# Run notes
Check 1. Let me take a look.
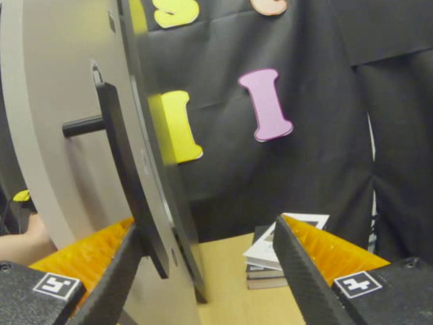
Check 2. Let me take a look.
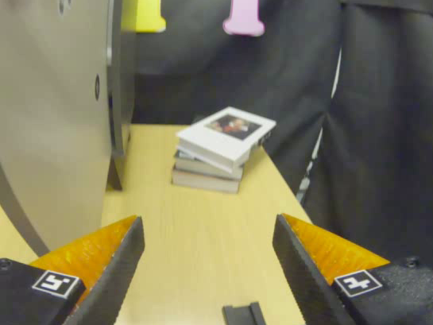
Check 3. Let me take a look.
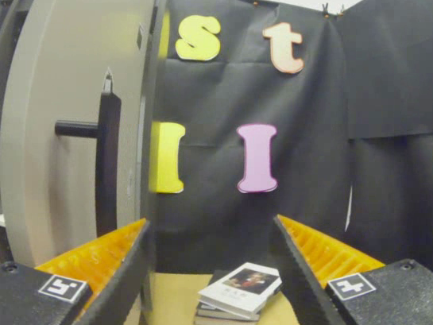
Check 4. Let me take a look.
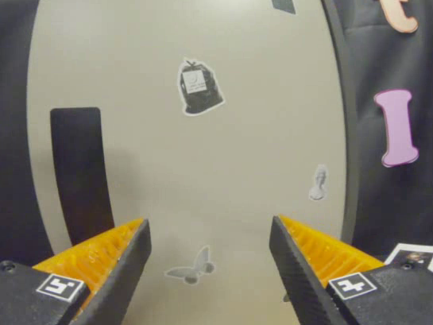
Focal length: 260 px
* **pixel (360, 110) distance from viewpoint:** 79.5 centimetres
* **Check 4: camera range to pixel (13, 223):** 60.0 centimetres
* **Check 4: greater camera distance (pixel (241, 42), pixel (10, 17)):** Pixel (10, 17)
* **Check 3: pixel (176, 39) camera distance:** 100.2 centimetres
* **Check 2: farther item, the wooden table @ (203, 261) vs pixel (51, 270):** The wooden table @ (203, 261)
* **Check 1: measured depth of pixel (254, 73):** 95.5 centimetres
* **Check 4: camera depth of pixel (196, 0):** 19.6 centimetres
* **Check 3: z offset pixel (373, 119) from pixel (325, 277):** 80.4 centimetres
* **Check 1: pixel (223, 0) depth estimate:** 89.7 centimetres
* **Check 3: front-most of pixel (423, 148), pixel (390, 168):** Pixel (423, 148)
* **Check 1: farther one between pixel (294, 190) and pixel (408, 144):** Pixel (294, 190)
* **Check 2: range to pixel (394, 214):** 80.4 centimetres
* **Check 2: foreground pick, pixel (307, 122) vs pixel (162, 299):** Pixel (162, 299)
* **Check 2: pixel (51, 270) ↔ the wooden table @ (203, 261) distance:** 36.5 centimetres
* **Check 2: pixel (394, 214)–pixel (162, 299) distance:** 89.7 centimetres
